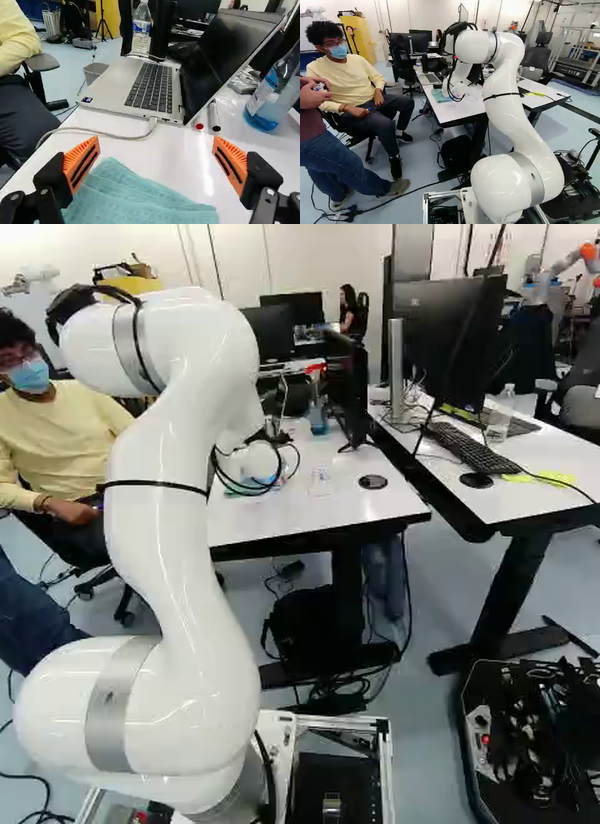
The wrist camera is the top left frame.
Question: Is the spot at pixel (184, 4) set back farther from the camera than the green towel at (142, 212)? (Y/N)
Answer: Y

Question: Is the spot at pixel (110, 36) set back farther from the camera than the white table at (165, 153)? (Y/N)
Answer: Y

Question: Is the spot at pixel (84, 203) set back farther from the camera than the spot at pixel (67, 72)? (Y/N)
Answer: N

